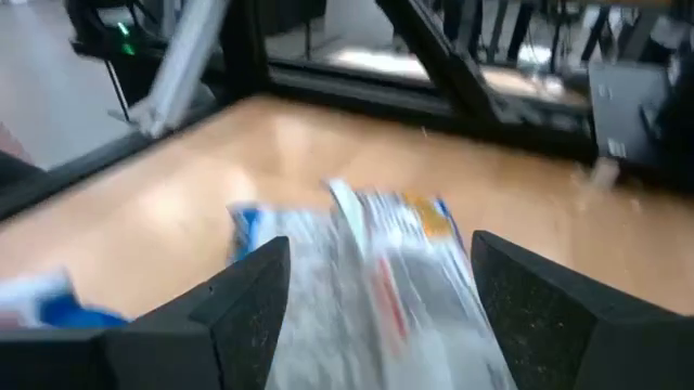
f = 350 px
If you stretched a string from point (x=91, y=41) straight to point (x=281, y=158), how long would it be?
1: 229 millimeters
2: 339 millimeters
2
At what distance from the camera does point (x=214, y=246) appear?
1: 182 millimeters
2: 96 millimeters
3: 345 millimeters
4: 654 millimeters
1
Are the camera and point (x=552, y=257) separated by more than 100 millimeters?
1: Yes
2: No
1
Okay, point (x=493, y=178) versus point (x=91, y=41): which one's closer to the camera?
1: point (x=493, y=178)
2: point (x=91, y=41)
1
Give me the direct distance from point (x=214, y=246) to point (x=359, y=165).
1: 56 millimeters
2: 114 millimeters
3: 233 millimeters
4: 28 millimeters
2
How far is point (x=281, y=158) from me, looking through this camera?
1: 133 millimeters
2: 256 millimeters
2
